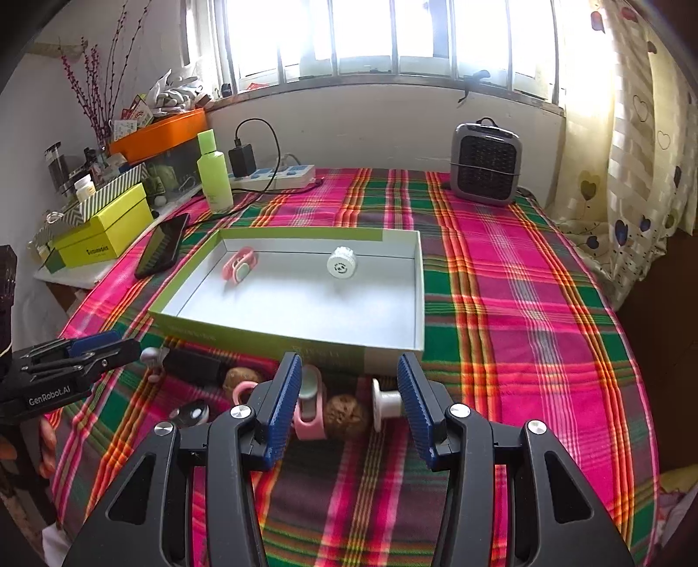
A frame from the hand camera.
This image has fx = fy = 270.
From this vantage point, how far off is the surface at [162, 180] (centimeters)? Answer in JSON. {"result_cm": 51.7}
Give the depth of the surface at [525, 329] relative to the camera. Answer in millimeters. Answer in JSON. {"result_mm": 203}
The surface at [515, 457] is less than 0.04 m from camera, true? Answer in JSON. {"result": false}
